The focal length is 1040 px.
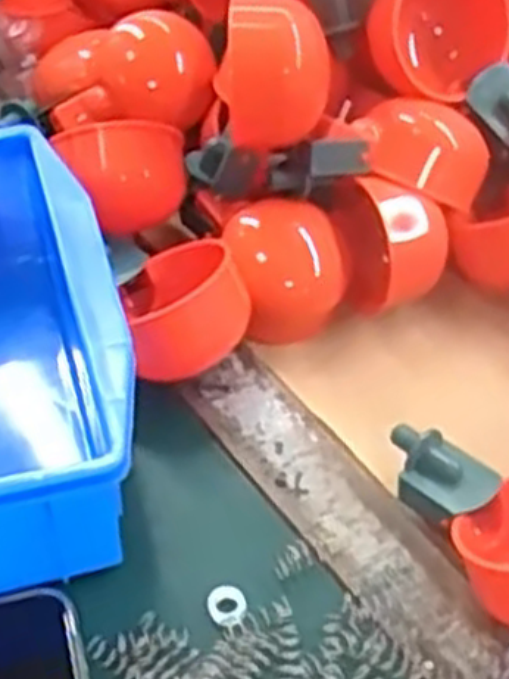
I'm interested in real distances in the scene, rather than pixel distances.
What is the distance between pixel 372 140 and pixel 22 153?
15.1 centimetres

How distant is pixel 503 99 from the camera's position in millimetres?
470

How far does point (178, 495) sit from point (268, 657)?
0.255ft

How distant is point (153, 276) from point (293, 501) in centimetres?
11.8

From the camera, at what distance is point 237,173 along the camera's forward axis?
0.470 m

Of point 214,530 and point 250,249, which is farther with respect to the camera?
point 250,249

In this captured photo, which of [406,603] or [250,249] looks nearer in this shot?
[406,603]

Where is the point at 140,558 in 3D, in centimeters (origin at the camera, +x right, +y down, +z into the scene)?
(-4.3, 8.2, 39.1)

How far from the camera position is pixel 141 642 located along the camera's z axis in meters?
0.365

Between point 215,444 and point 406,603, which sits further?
point 215,444

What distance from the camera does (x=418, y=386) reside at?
469 mm

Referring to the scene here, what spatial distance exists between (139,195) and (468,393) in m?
0.172

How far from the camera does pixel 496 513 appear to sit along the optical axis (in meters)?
0.402

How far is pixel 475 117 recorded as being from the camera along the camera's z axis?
475 millimetres

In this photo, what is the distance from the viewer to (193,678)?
0.358 m

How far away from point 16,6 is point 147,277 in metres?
0.180

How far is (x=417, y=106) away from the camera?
465 millimetres

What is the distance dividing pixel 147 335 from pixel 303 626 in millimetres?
125

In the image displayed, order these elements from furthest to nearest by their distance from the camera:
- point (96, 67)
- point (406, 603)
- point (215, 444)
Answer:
point (96, 67)
point (215, 444)
point (406, 603)

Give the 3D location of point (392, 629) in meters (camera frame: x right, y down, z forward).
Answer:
(0.049, 0.104, 0.373)

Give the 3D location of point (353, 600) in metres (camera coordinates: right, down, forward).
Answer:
(0.036, 0.095, 0.380)

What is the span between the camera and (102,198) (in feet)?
1.511

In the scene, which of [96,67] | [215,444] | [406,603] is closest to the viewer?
[406,603]
